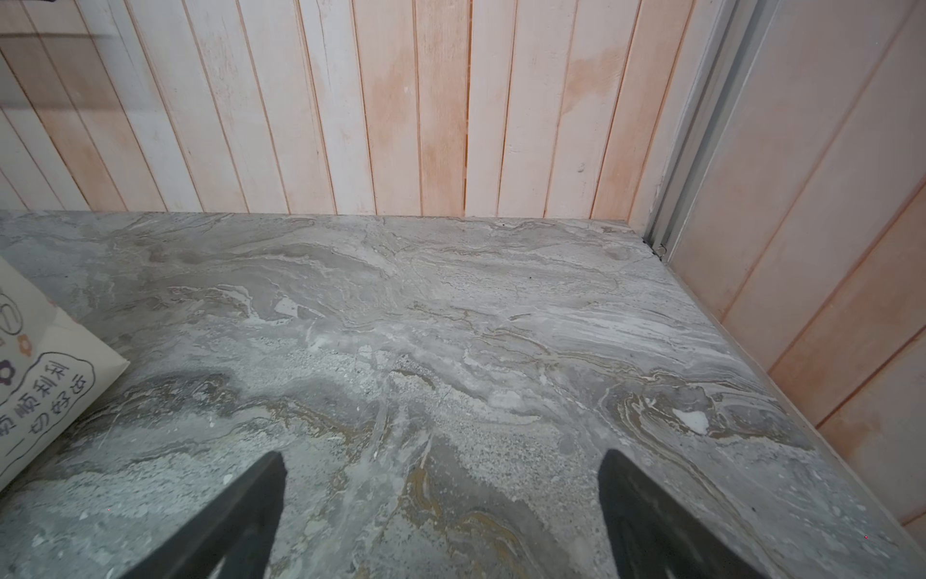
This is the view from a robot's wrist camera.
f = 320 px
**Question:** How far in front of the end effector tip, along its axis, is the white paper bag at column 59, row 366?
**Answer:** approx. 106 mm

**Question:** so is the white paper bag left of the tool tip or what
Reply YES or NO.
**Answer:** YES

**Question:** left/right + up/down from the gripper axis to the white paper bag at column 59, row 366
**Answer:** 259 mm to the left, 54 mm down

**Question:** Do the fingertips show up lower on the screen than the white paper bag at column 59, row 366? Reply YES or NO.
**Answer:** YES

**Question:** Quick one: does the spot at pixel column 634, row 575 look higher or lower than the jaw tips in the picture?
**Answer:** lower

